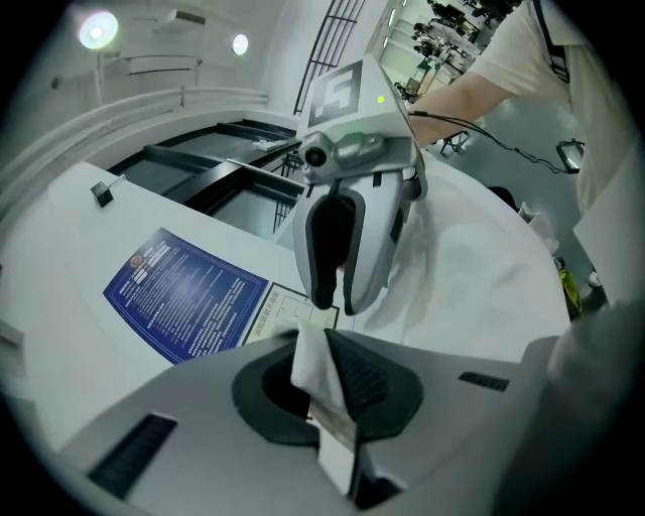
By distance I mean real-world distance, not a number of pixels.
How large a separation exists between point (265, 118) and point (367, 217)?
4.700m

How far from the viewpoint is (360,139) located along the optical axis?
9.4 cm

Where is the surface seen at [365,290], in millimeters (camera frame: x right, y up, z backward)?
(29, -24, -96)

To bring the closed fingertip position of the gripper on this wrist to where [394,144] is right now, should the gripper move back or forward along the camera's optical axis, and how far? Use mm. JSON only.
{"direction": "back", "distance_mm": 20}

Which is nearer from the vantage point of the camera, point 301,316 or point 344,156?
point 344,156

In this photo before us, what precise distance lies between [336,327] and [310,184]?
0.381m

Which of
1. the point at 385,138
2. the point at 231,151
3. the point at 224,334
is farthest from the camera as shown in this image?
the point at 231,151

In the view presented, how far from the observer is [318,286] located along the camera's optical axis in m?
0.121

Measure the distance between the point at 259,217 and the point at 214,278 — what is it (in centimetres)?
92.6

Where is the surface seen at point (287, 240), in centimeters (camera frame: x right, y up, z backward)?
(-23.4, 10.0, -104.6)

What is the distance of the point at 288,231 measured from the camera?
1.101m

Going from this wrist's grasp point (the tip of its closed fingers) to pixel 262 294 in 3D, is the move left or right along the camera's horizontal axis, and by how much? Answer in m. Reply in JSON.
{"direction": "left", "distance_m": 0.168}

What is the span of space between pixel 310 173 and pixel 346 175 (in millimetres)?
35

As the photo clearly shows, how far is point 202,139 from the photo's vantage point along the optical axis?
78.56 inches

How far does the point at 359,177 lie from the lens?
0.357 feet

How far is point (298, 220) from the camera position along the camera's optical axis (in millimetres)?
144

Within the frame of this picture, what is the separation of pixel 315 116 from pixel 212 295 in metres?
0.431

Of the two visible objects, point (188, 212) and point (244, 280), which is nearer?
point (244, 280)

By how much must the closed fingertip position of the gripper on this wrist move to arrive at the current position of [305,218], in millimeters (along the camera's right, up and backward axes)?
(-22, 87, -27)

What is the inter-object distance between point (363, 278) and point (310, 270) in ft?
0.151

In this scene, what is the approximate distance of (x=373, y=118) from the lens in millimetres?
80

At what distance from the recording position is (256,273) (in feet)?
1.393

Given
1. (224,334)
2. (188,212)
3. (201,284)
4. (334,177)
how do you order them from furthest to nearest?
1. (188,212)
2. (201,284)
3. (224,334)
4. (334,177)

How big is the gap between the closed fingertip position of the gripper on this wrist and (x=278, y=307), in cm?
31.4

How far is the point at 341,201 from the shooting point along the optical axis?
126 mm

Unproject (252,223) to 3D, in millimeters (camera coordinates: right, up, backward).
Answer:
(-536, 246, -1118)

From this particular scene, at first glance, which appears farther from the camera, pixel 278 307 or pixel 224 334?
pixel 278 307
